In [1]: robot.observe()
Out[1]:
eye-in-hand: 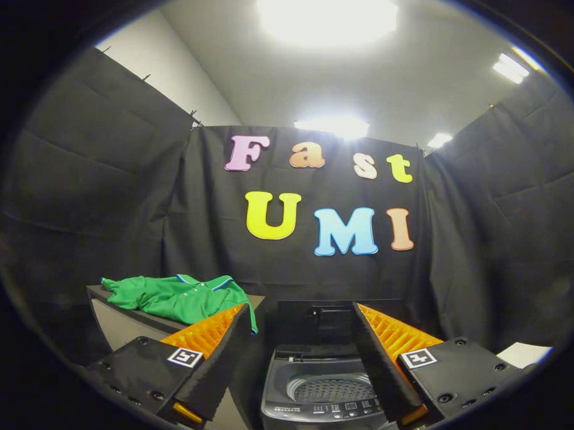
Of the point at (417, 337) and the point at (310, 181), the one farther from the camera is the point at (310, 181).
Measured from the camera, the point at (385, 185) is 46.7 in away.
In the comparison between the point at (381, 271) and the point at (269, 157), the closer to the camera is the point at (381, 271).
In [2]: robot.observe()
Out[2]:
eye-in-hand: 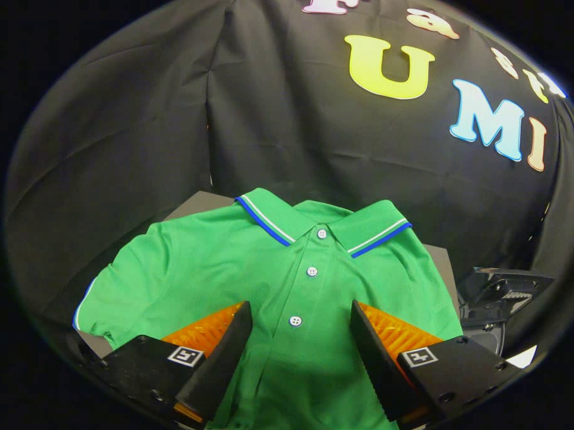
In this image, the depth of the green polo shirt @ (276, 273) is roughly 6.2 in.
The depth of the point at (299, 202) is 31.1 in.
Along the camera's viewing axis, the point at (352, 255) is 6.8 in out.
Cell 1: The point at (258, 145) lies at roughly 49.0 in from the camera.
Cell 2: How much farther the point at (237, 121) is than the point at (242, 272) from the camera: 17.3 in.
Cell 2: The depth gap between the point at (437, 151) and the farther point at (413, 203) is 5.2 in.
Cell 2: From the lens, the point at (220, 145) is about 25.5 in away.
